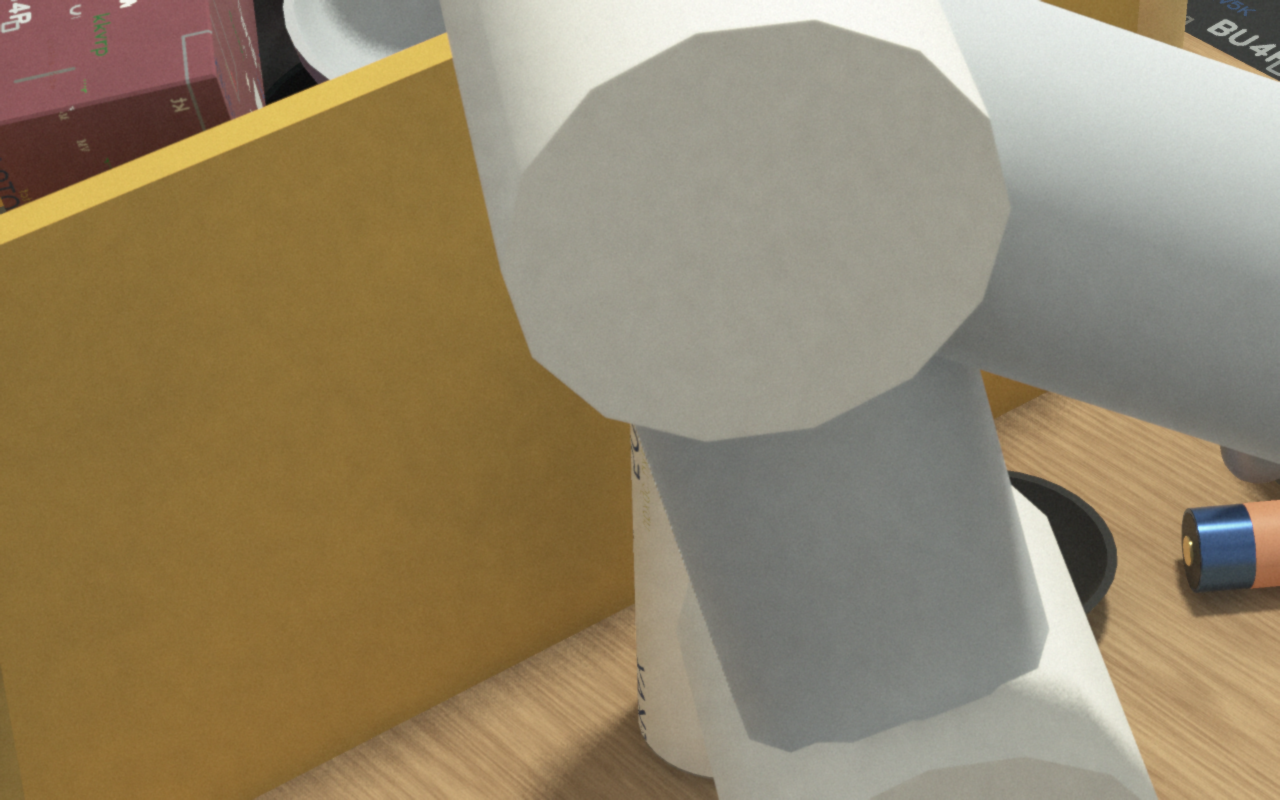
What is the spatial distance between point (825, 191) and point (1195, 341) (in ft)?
0.281

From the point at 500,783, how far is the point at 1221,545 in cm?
22.9

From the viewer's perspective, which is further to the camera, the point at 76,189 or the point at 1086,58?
the point at 76,189

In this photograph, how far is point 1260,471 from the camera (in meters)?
1.074

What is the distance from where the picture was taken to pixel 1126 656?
104.9 cm

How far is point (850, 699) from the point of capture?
0.760m

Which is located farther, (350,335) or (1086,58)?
(350,335)

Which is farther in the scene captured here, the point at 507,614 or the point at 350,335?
the point at 507,614

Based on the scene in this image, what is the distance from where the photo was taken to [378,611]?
39.44 inches

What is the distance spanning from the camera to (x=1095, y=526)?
1.068 metres

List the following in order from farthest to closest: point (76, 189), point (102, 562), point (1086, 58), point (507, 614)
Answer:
point (507, 614) > point (102, 562) > point (76, 189) > point (1086, 58)

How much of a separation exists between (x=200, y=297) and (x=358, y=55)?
0.581 feet

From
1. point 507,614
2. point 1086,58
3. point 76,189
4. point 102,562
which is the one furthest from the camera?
point 507,614

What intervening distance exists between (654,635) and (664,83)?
1.226 ft

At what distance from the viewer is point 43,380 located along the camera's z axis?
88.0 cm

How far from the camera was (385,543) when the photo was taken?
989mm

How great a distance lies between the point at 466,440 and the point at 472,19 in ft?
1.017

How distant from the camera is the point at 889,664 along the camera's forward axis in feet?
2.473

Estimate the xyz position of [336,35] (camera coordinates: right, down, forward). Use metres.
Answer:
(-0.091, -0.109, 1.053)

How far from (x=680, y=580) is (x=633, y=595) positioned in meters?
0.108

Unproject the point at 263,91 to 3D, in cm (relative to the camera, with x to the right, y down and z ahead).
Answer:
(-10.9, -8.9, 101.5)

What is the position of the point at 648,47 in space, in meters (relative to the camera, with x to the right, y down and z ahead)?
(0.002, -0.063, 0.630)

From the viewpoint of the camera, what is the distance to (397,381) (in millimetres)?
959
